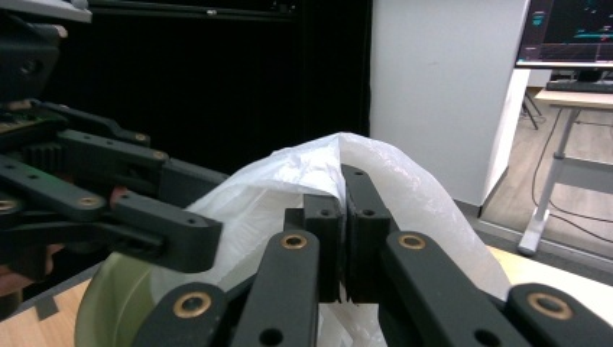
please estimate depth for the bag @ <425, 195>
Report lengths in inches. 5.2 inches
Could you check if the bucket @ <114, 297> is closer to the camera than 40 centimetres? yep
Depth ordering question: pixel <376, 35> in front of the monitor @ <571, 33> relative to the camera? nope
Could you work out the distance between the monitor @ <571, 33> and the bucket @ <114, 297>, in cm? 184.1 centimetres
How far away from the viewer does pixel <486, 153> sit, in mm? 1671 millimetres
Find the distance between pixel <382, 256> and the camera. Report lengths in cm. 7.4 centimetres
